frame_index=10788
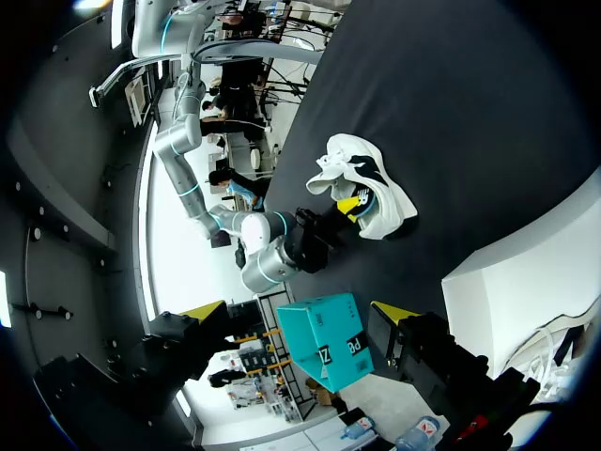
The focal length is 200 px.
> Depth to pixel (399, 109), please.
About 30 cm from the camera.
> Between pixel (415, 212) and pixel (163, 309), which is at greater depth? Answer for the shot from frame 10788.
My answer is pixel (163, 309).
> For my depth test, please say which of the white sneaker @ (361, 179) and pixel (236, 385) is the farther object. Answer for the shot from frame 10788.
I'd go with pixel (236, 385).
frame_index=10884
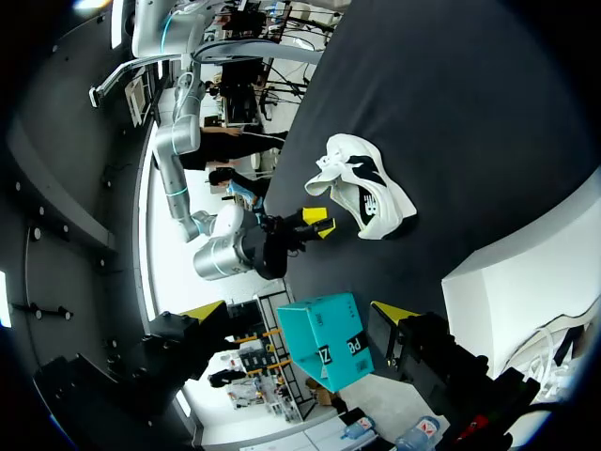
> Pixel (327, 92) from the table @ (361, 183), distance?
About 36 cm.
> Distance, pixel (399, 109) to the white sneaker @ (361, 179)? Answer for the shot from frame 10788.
Roughly 17 cm.
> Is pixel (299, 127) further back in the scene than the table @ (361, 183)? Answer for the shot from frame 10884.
yes
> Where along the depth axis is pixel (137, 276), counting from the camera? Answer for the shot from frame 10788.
Pixel (137, 276) sits about 228 cm away.
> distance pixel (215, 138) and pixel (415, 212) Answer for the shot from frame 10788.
Around 460 cm, point to point.
